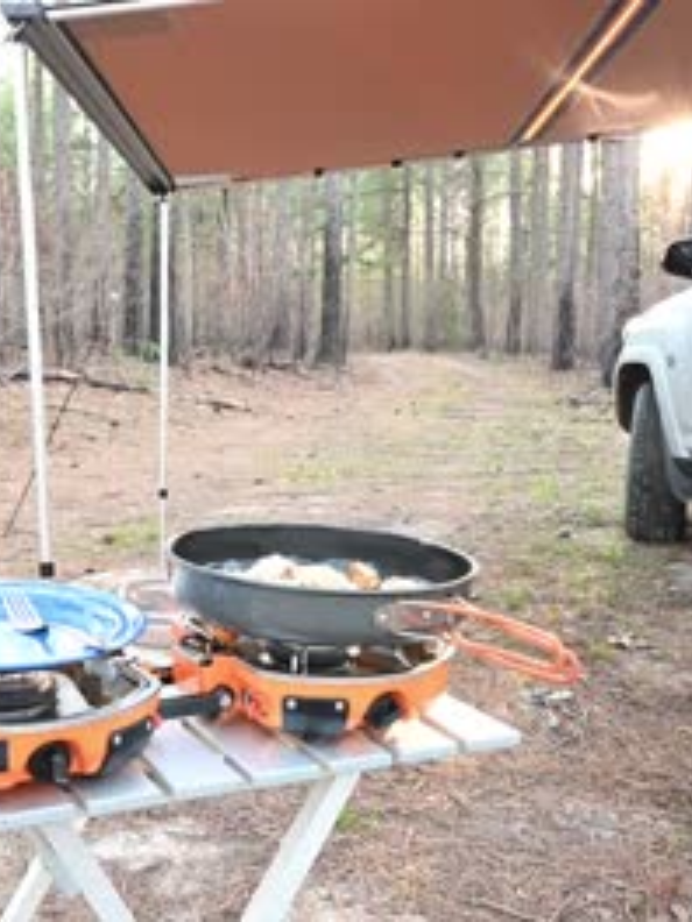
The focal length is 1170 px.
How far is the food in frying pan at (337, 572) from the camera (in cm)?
171.5
